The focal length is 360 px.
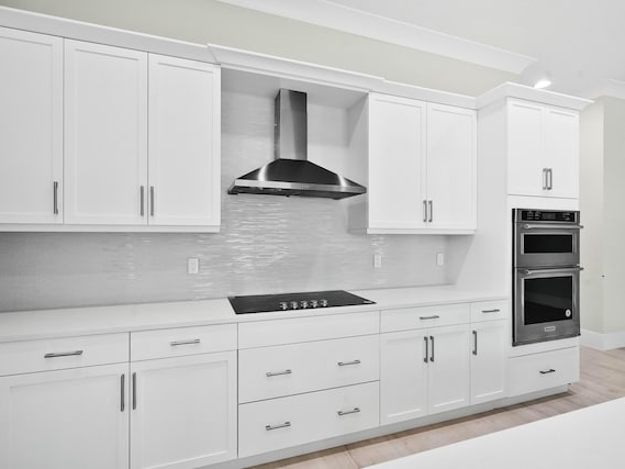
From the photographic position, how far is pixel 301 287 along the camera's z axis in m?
2.80

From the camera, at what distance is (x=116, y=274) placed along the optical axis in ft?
7.60

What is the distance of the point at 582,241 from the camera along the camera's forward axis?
173 inches

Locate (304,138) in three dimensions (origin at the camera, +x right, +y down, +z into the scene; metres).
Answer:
(-0.06, -0.71, 2.64)

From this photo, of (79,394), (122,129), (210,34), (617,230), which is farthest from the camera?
(617,230)

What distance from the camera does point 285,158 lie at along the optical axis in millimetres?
2590

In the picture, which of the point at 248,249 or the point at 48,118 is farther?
the point at 248,249

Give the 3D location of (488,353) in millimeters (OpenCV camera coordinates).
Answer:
(1337, 905, 2732)

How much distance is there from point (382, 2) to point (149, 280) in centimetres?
266

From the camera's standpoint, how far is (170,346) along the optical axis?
189 cm

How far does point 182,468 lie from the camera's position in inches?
75.5

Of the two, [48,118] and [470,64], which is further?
[470,64]

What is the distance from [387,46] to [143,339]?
2944mm

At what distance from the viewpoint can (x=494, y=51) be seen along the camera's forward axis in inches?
133

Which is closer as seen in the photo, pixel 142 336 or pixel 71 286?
pixel 142 336

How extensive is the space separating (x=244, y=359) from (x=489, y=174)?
2392mm

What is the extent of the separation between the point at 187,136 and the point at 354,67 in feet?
5.18

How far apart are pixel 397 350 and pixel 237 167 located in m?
1.72

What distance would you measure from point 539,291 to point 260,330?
2282 millimetres

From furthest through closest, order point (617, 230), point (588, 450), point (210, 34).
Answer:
point (617, 230) → point (210, 34) → point (588, 450)

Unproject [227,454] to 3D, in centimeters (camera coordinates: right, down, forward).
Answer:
(-48, 124, 200)

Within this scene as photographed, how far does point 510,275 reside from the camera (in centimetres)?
280

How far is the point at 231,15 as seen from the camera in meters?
2.61
